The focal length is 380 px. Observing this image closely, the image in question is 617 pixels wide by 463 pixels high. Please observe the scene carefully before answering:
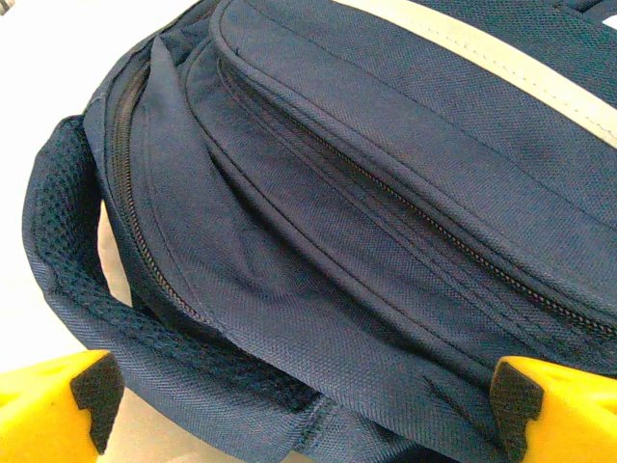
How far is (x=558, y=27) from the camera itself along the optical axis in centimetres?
12.9

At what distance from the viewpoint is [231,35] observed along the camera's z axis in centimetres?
15.4

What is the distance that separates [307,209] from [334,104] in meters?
0.04

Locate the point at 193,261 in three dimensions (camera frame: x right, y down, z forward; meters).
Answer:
(-0.031, 0.008, 0.109)

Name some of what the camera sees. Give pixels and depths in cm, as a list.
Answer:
- strap (67, 289): 11.2 cm
- backpack (387, 194): 11.4 cm

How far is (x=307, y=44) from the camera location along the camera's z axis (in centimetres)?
14.5

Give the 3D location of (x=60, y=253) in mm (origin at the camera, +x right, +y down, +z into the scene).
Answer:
(-77, 6, 120)

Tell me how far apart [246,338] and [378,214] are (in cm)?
5.2

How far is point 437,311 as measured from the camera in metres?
0.10

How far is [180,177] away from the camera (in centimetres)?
12.4

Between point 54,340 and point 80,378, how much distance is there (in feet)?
0.33

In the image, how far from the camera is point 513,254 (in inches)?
3.84

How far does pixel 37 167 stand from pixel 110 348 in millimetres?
73

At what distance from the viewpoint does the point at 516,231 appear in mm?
102

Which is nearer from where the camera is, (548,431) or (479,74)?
(548,431)

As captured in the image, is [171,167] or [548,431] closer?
[548,431]

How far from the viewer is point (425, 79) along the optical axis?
127mm

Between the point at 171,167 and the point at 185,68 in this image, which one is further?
the point at 185,68
